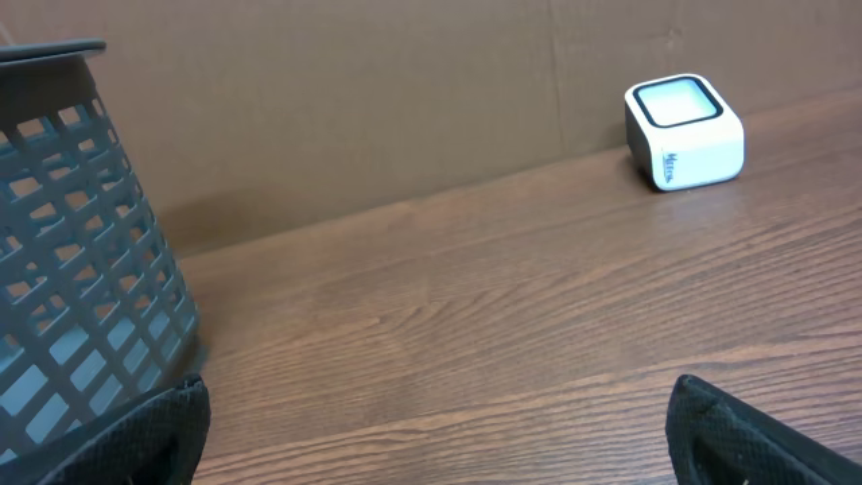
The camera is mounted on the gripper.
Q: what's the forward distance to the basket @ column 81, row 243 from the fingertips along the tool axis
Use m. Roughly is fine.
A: 0.19m
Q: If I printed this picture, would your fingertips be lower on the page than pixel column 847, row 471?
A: no
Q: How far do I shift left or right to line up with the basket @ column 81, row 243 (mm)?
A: left 240mm
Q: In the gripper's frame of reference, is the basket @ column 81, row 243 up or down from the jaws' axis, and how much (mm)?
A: down 57mm
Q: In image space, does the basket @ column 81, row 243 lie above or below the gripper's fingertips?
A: above
